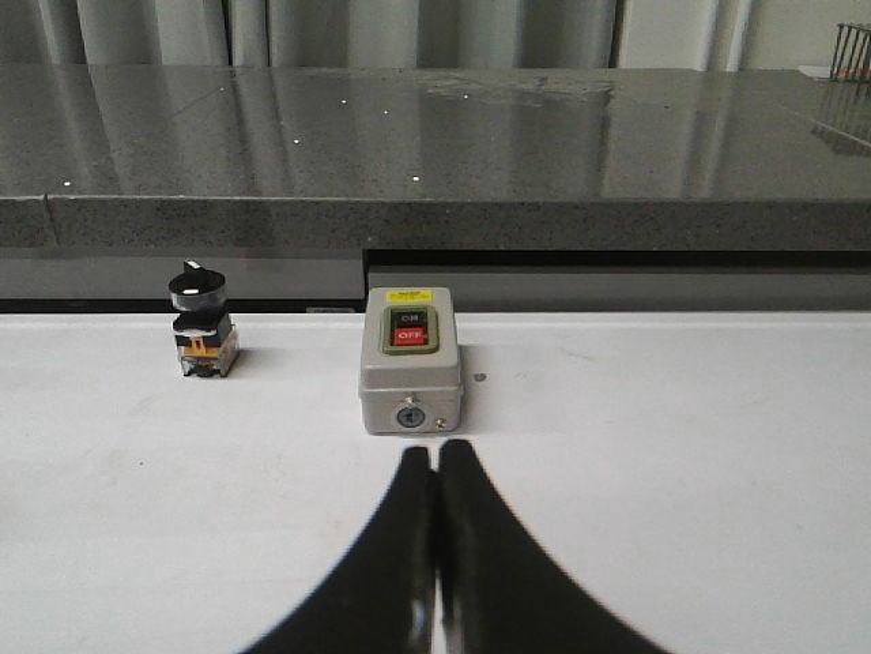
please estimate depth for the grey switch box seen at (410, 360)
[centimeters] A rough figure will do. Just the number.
38
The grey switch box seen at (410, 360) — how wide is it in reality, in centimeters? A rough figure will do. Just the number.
6
